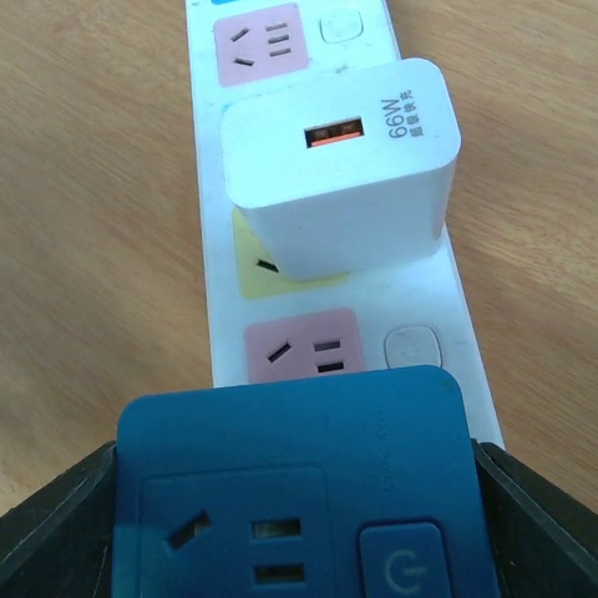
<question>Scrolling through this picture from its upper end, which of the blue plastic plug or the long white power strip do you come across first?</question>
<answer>the long white power strip</answer>
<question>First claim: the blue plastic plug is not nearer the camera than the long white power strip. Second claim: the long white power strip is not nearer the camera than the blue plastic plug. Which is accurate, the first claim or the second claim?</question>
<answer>the second claim</answer>
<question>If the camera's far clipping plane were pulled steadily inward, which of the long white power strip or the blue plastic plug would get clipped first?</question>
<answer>the long white power strip</answer>
